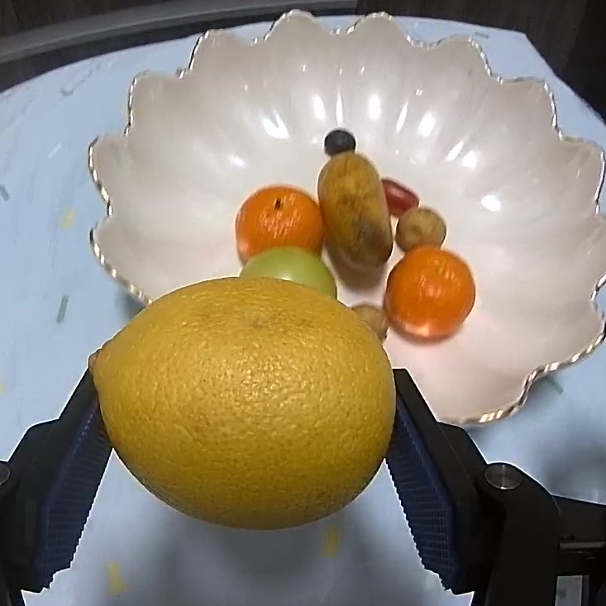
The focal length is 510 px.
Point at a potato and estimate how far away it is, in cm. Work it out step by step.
Location: (350, 194)
Edge pixels: (323, 217), (387, 205)
Size in the image = sqrt((387 - 323)^2 + (217 - 205)^2) = 65 px
True size ≈ 3.3 cm
Depth = focal length * true size / size in the image = 510 * 3.3 / 65 = 25.9 cm
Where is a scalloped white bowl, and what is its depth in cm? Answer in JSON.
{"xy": [474, 141], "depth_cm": 31.1}
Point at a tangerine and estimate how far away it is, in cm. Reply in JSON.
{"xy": [428, 287], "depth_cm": 22.9}
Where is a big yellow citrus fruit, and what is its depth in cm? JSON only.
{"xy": [245, 395], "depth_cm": 8.0}
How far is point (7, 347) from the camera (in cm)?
25.3
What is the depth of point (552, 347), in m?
0.20
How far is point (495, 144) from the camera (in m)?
0.30
